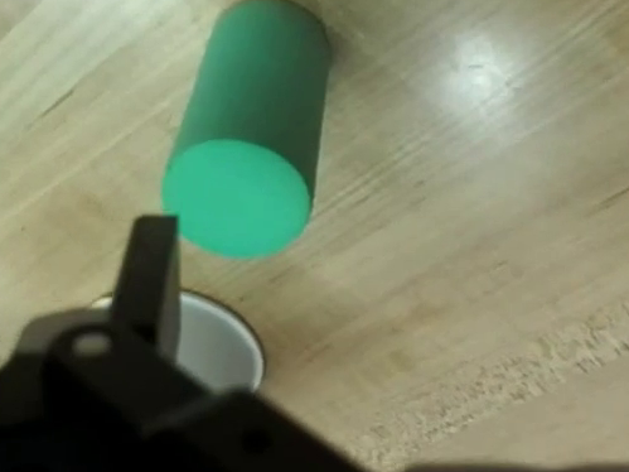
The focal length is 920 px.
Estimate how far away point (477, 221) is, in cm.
32.1
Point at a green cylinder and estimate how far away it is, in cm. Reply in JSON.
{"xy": [243, 160], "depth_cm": 21.4}
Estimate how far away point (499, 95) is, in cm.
29.3
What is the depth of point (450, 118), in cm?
30.0
